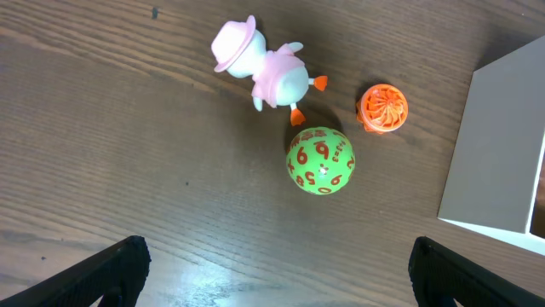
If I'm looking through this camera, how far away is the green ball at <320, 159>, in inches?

9.5 inches.

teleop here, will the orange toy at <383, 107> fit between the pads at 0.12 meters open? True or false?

True.

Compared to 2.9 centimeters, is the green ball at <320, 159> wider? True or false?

True.

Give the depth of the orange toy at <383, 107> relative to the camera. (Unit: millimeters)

294 millimeters.

